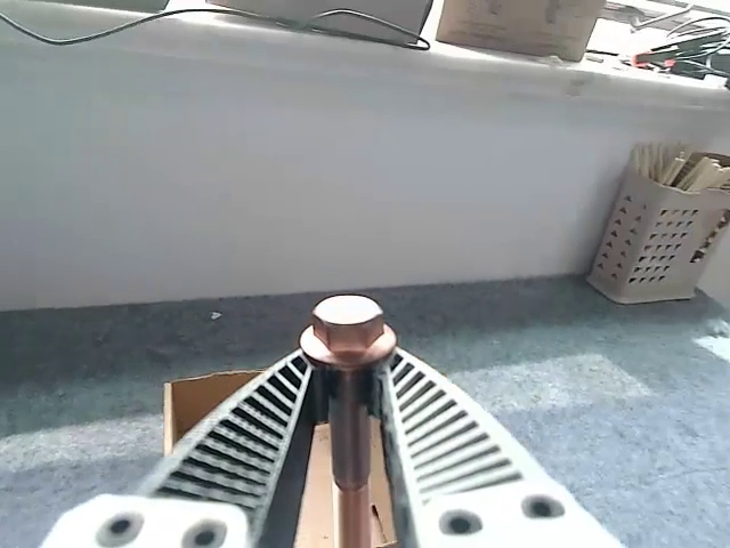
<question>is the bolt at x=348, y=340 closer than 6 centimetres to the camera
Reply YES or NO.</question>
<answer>NO</answer>
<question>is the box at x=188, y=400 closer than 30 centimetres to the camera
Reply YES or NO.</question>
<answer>NO</answer>
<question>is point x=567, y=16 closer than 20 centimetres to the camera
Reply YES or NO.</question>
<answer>NO</answer>
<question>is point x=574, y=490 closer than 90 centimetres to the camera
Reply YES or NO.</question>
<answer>YES</answer>
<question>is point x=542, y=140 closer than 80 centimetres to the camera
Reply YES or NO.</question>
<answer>YES</answer>
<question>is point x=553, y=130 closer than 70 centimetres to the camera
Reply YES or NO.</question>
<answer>YES</answer>
